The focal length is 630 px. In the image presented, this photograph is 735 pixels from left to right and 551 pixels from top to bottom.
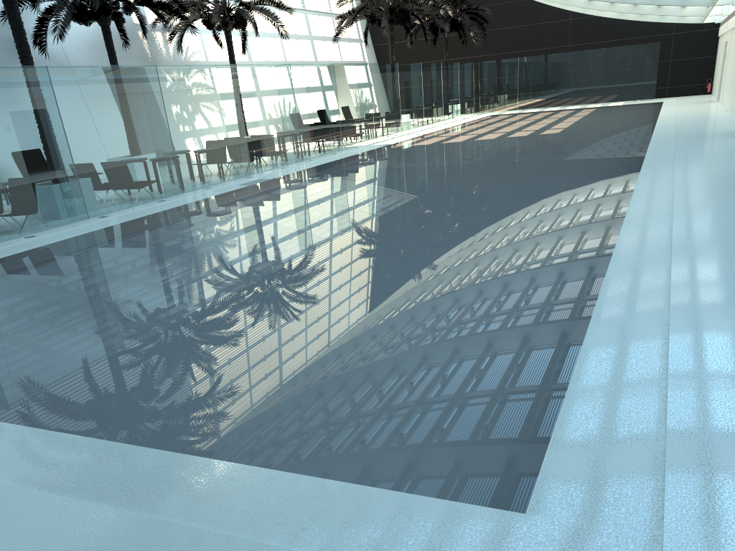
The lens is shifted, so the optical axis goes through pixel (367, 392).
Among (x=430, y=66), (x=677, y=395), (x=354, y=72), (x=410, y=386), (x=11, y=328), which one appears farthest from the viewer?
(x=430, y=66)

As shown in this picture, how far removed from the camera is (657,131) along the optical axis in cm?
1780

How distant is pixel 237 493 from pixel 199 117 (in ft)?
45.4

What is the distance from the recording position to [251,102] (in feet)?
53.9

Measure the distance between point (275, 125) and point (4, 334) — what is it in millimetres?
13483

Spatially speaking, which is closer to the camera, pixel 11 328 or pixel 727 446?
pixel 727 446

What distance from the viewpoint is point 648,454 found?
3.12m

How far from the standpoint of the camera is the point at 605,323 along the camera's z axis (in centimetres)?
482

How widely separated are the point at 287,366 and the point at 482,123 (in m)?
27.7

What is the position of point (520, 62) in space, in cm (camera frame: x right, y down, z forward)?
(836, -1799, 3412)

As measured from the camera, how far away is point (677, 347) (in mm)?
4196

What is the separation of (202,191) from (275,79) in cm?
503

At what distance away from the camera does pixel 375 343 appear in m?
4.89

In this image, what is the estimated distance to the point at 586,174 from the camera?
11.8 m

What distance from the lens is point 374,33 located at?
37738mm

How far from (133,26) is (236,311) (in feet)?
67.1

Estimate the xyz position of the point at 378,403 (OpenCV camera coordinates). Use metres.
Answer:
(0.07, 0.07, 3.95)

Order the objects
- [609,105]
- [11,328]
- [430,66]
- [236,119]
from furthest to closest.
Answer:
1. [609,105]
2. [430,66]
3. [236,119]
4. [11,328]

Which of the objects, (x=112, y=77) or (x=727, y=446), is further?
(x=112, y=77)

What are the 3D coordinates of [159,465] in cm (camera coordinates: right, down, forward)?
(-115, 41, 348)

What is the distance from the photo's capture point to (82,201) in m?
12.0

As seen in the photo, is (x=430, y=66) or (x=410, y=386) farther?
(x=430, y=66)

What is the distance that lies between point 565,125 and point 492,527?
23517 mm
